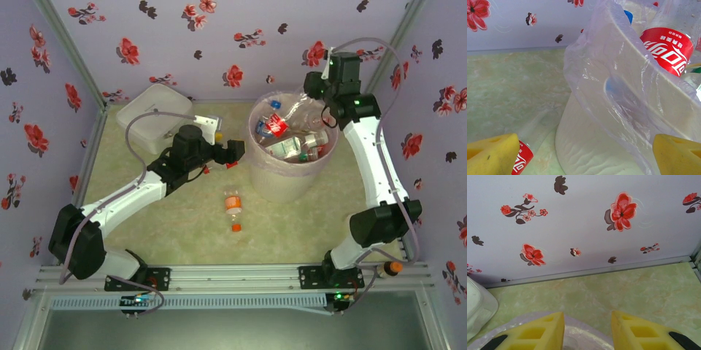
Tell me how far into the scene the surface at (542, 115) sits, measured from the camera. No need to be exact.
The camera is separated from the surface at (542, 115) by 37 cm.
From where this photo was taken, how far away is the surface at (668, 156)? No need to be exact.
The camera sees the surface at (668, 156) at a depth of 8 cm.
Estimate the distance that separates the surface at (536, 95) and the surface at (535, 31). No need to be exact.
In the real scene, the surface at (536, 95) and the surface at (535, 31) are separated by 25 cm, point to point.
